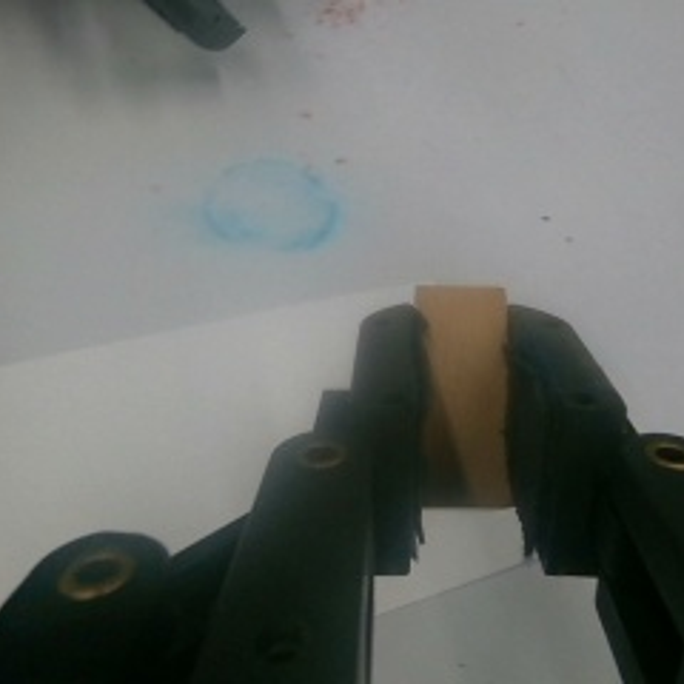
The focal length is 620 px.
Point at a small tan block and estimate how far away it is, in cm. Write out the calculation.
Location: (463, 374)
Edges: (461, 285), (464, 505)
Size in the image = √((464 - 461)² + (505 - 285)²) = 220 px
Real size ≈ 3.7 cm
Distance from the camera = focal length · real size / size in the image = 620 · 3.7 / 220 = 10.4 cm
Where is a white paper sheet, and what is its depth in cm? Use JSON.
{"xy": [149, 428], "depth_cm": 18.0}
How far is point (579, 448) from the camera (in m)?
0.077
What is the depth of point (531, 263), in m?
0.235
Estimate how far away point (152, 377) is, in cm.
18.8
